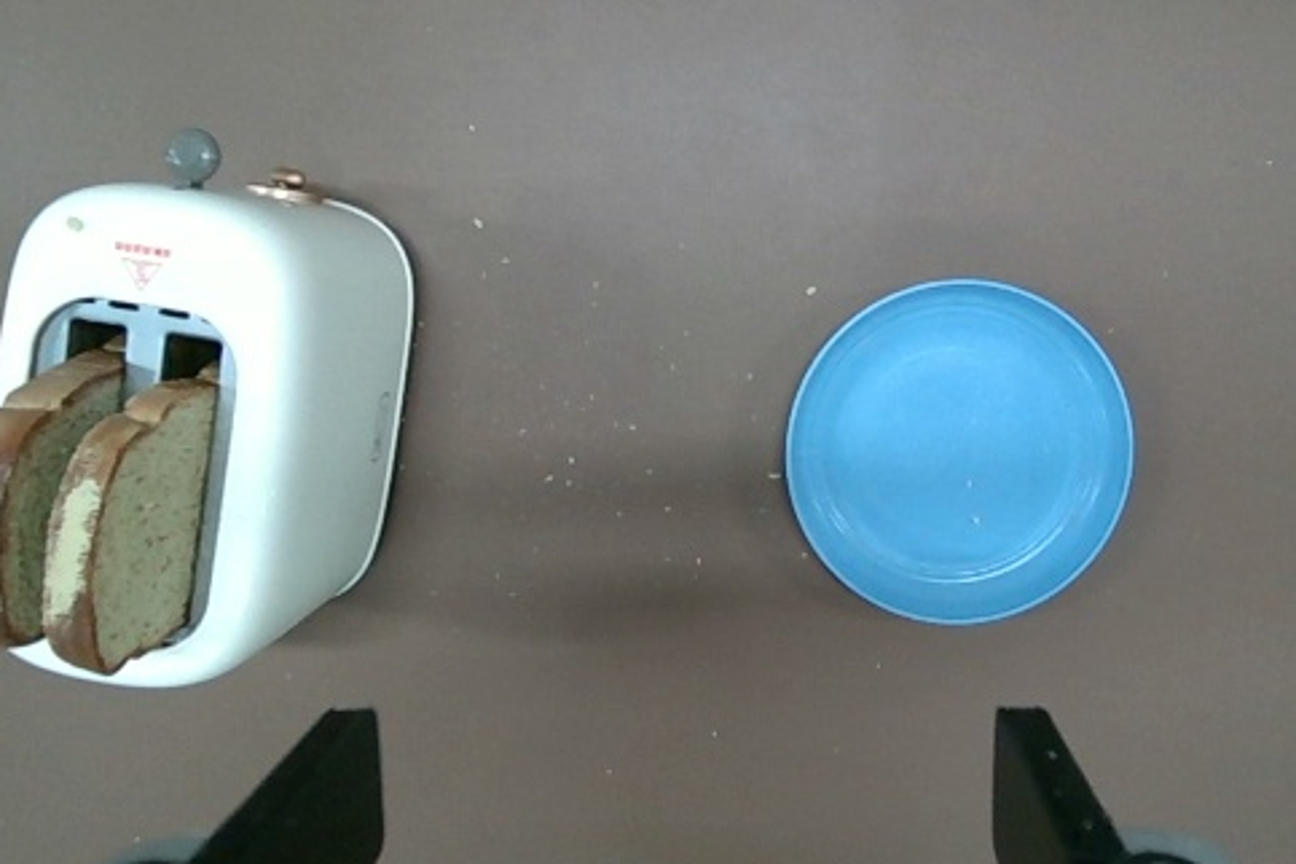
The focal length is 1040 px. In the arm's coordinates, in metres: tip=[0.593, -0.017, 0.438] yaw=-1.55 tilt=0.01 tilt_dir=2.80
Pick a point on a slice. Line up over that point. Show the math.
Slice: pixel (17, 446)
Going straight down, the gripper lands at: (744, 365)
Gap right in the picture ≈ -0.265 m
Gap up in the picture ≈ 0.006 m, after correcting for the viewing angle (in raw pixels, the point is below the landing spot)
Picture right, in the arm's axes = (cos(yaw), sin(yaw)) = (cos(-1.55), sin(-1.55)) = (0.021, -1.000)
Picture up, in the arm's axes = (-sin(yaw), cos(yaw)) = (1.000, 0.021)
Move = gap right × picture right + gap up × picture up = -0.265 × (0.021, -1.000) + 0.006 × (1.000, 0.021) = (0.000, 0.265) m
New position = tip + move = (0.593, -0.017) + (0.000, 0.265) = (0.593, 0.248) m
Length of the move = √(0.000² + 0.265²) = 0.265 m
Already lined up (within 0.02 m)? 0.265 ≥ 0.02, so no
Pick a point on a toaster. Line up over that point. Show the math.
Toaster: pixel (275, 283)
Going straight down, the gripper lands at: (744, 365)
Gap right in the picture ≈ -0.198 m
Gap up in the picture ≈ 0.060 m
Picture right, in the arm's axes = (cos(yaw), sin(yaw)) = (cos(-1.55), sin(-1.55)) = (0.021, -1.000)
Picture up, in the arm's axes = (-sin(yaw), cos(yaw)) = (1.000, 0.021)
Move = gap right × picture right + gap up × picture up = -0.198 × (0.021, -1.000) + 0.060 × (1.000, 0.021) = (0.056, 0.199) m
New position = tip + move = (0.593, -0.017) + (0.056, 0.199) = (0.649, 0.182) m
Length of the move = √(0.056² + 0.199²) = 0.207 m
Already lined up (within 0.02 m)? 0.207 ≥ 0.02, so no
